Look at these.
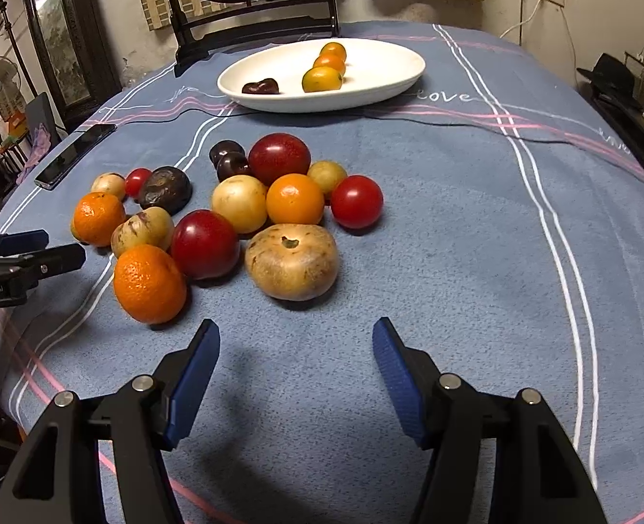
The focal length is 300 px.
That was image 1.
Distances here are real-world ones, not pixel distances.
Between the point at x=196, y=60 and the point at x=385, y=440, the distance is 74.6 cm.
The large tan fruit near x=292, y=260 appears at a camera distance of 13.2 cm.
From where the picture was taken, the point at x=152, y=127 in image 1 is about 32.0 cm away.
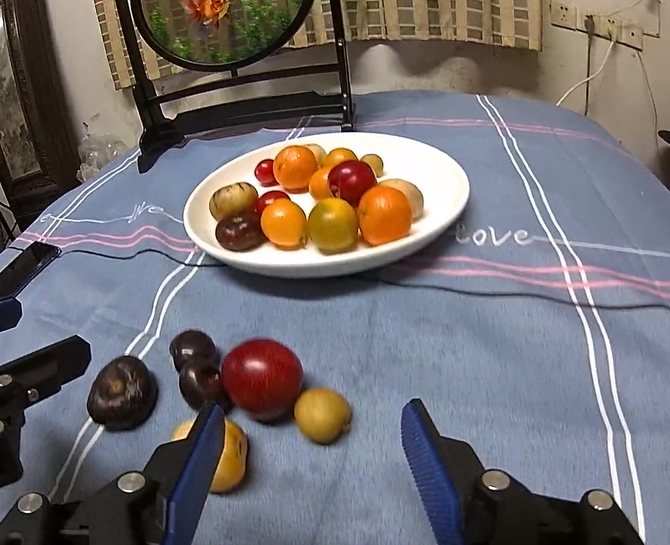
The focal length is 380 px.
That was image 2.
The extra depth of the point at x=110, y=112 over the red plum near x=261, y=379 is 112.7 cm.
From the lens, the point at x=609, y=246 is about 25.6 cm away.
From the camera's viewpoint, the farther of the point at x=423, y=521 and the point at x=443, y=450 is the point at x=423, y=521.
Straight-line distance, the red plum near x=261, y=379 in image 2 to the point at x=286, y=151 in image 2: 25.8 cm.
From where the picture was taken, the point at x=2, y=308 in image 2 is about 14.2 cm away.
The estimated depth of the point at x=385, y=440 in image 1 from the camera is 10.5 cm.
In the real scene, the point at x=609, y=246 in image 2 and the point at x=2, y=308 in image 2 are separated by 42.8 cm, point to point.
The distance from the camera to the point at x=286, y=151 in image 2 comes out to 36.2 cm.
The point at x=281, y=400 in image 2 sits 17.1 cm from the camera.
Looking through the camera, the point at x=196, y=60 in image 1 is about 52.1 cm away.
